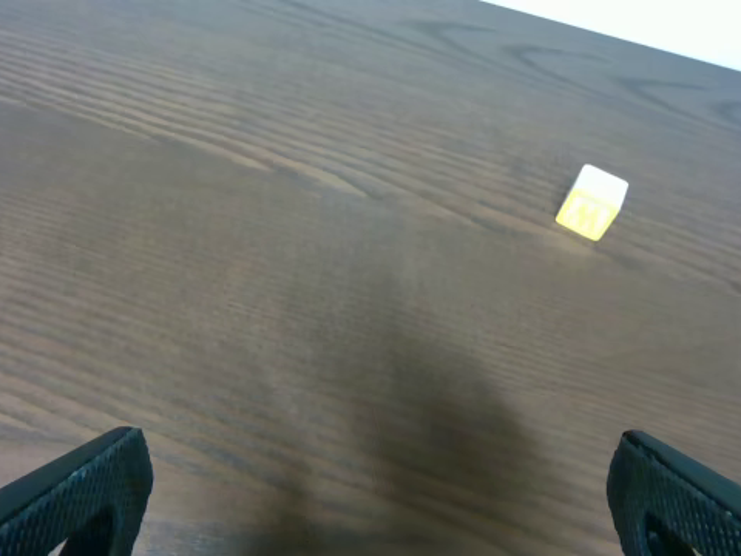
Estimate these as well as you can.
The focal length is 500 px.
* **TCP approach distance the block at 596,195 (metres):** 0.224
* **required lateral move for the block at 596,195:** right
